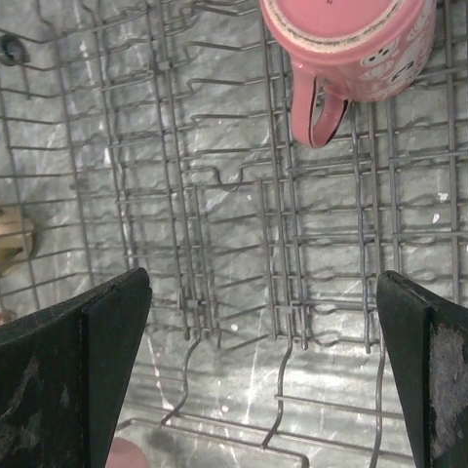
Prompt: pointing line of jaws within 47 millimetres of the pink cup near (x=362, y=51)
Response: nope

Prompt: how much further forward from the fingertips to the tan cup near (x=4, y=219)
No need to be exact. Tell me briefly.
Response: 195 millimetres more.

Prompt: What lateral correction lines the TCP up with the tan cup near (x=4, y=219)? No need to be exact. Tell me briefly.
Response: 301 millimetres left, roughly.

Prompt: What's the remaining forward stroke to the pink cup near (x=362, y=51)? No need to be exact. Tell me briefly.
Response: I'd say 97 millimetres.

